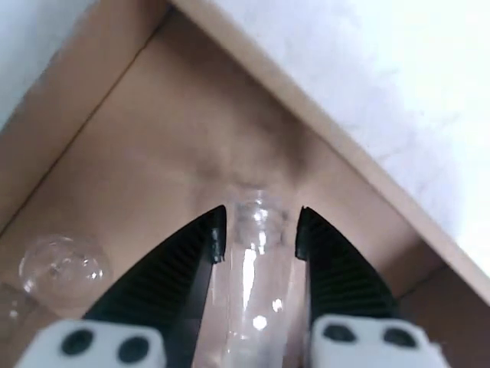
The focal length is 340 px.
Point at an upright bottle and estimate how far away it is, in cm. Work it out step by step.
Location: (60, 264)
Endpoints: (19, 272), (111, 272)
Span in the image = 111 − 19 = 92 px
Physical span ≈ 4.2 cm
Distance = focal length × physical span / span in the image = 340 × 4.2 / 92 = 15.5 cm
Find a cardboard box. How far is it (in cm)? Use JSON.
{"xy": [115, 107], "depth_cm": 13.5}
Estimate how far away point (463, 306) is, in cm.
16.6
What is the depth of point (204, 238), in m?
0.12
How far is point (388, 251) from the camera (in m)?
0.16
